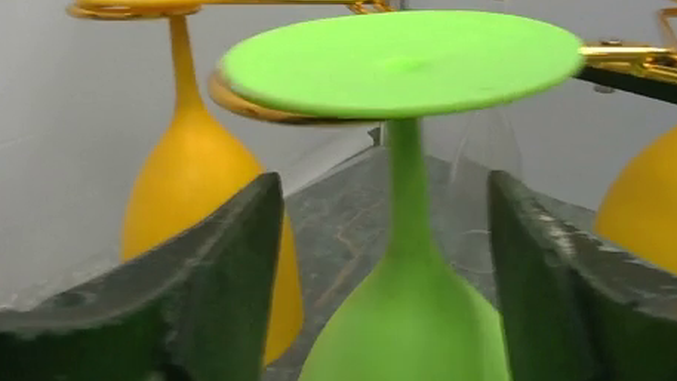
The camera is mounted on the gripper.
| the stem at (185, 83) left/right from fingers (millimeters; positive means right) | -86 |
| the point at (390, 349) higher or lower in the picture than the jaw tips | lower |
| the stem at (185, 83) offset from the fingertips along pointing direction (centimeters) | 8.7 |
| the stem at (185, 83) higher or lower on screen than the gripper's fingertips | higher |
